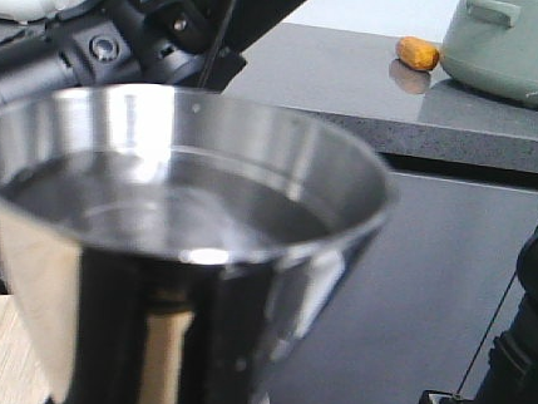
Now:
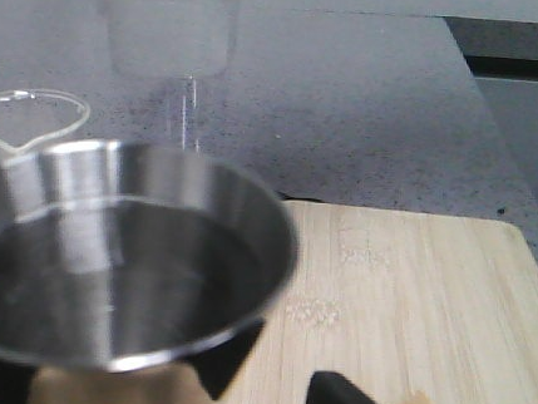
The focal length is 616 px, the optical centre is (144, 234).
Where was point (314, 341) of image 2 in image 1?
out of view
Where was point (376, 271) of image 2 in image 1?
hidden
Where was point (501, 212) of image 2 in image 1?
hidden
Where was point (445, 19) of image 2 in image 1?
hidden
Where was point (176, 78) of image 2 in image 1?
out of view
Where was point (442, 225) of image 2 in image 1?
hidden
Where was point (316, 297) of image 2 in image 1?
out of view
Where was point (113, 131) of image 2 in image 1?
out of view
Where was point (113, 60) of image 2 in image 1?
out of view
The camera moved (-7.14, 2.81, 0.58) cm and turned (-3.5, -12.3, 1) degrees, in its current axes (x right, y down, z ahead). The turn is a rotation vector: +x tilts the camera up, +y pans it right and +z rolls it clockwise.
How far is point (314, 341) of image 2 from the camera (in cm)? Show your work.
In image 1: out of view, so can't triangulate
Depth by eye ≈ 22.2 cm
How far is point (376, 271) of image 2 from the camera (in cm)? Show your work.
In image 1: hidden, so can't triangulate
Depth by eye ≈ 25.6 cm
